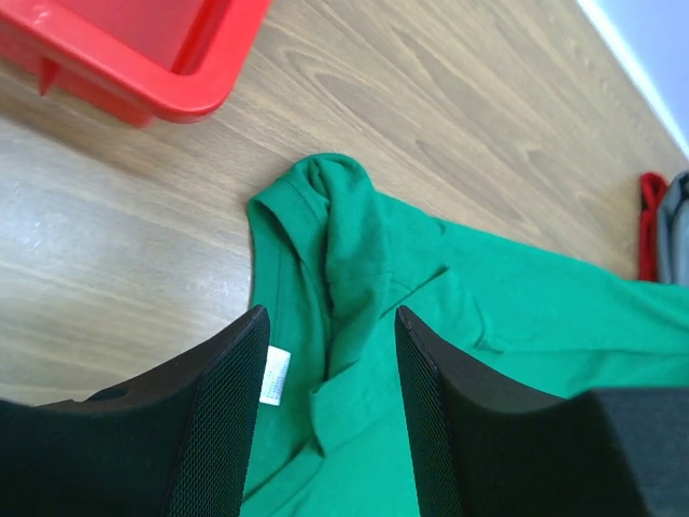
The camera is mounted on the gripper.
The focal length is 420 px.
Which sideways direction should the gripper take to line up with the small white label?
left

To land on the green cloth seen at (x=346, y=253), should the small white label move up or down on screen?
up

